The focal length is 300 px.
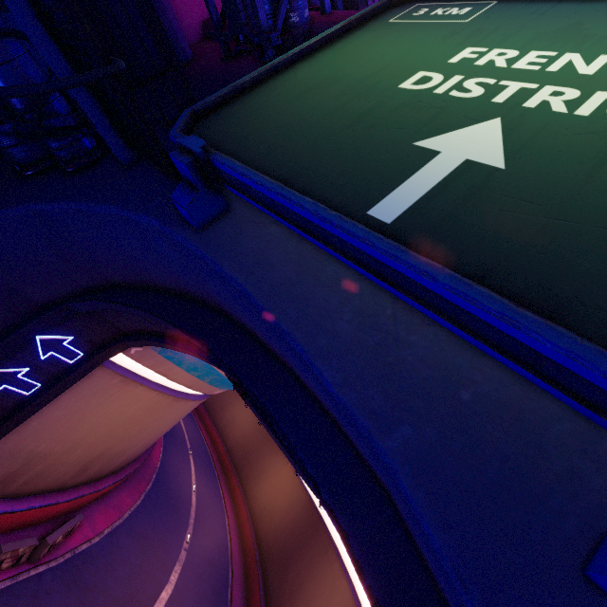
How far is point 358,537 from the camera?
12.7 ft

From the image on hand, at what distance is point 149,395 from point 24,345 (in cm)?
627

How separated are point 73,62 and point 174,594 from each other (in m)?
24.5

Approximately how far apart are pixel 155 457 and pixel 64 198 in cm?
2761

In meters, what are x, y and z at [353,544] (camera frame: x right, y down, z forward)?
(0.63, 3.06, 3.85)

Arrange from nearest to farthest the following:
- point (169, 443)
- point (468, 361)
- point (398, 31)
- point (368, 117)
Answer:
point (468, 361)
point (368, 117)
point (398, 31)
point (169, 443)

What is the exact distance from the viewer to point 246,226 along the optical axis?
3.94 metres

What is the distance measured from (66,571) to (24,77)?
18.5 m

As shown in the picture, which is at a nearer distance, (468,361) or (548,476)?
(548,476)

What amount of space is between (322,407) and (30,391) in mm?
9521

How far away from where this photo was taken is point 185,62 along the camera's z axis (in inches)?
372

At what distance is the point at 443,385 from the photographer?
89.0 inches

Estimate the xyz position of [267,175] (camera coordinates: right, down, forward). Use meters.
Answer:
(-0.38, -1.38, 3.28)

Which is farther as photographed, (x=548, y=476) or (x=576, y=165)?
(x=576, y=165)

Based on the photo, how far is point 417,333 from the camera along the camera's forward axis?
2545 millimetres

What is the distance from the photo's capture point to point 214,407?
161ft

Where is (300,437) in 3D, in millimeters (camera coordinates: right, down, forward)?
(-52, 2097, 4742)

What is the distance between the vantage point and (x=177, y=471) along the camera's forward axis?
28.9 m

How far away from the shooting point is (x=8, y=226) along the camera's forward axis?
6.36 meters

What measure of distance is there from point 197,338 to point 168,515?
23.5m

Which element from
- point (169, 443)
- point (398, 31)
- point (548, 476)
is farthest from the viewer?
point (169, 443)

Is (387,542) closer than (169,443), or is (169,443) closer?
(387,542)

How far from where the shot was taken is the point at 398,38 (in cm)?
477
